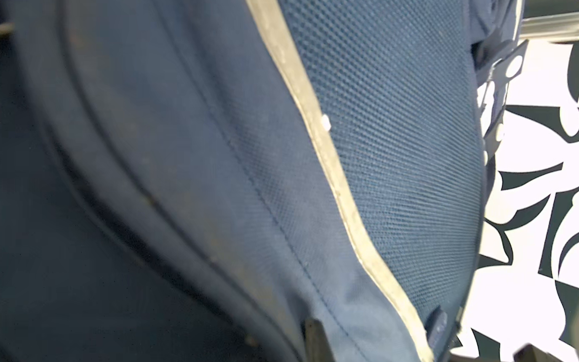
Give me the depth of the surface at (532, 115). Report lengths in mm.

609

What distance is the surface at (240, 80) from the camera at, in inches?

2.4

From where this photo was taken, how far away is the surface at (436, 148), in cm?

12.1

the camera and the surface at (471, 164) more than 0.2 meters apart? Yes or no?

no

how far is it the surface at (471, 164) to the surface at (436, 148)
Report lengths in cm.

4.5

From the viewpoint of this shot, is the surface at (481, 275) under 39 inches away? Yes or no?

yes

